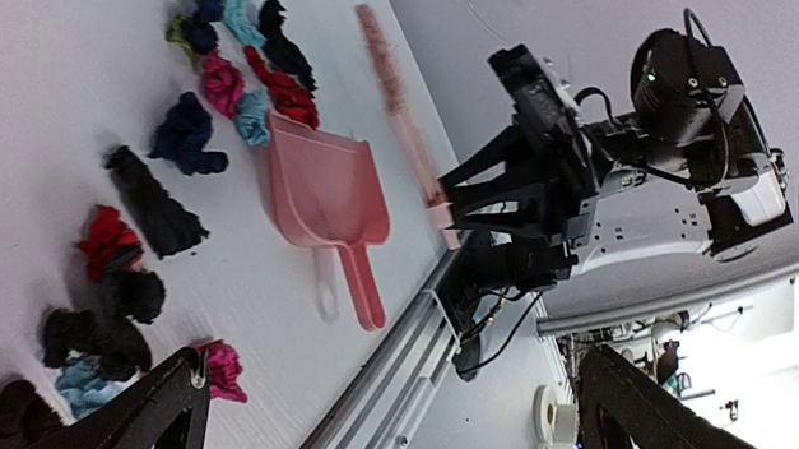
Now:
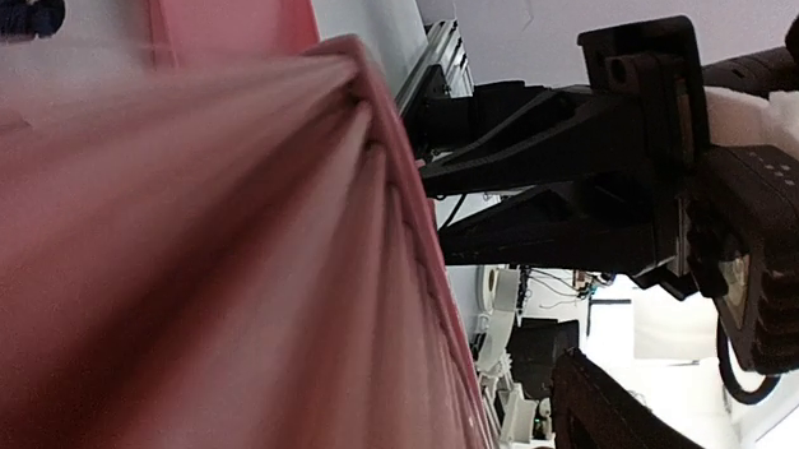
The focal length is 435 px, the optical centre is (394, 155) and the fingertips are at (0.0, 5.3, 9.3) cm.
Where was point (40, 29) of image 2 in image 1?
[215, 167]
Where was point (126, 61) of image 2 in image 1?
[258, 200]
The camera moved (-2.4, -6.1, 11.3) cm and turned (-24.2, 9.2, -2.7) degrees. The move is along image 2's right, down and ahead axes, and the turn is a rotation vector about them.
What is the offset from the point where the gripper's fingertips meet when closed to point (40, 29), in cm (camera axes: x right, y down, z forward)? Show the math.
In image 1: (215, 167)
Lens distortion: too large to triangulate
Depth by eye: about 13.8 cm
Right of the camera: about -15.2 cm
Down from the camera: about -5.4 cm
Offset = (right, down, depth) - fingertips = (-15.2, -5.4, 13.8) - (0.0, 5.3, 9.3) = (-15.2, -10.7, 4.5) cm
Between the fingers? no
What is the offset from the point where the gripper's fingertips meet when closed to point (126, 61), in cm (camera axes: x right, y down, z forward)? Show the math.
In image 1: (258, 200)
Lens distortion: too large to triangulate
Depth by eye: about 19.3 cm
Right of the camera: about -13.9 cm
Down from the camera: about -4.9 cm
Offset = (right, down, depth) - fingertips = (-13.9, -4.9, 19.3) - (0.0, 5.3, 9.3) = (-13.9, -10.2, 10.0) cm
Between the fingers? no
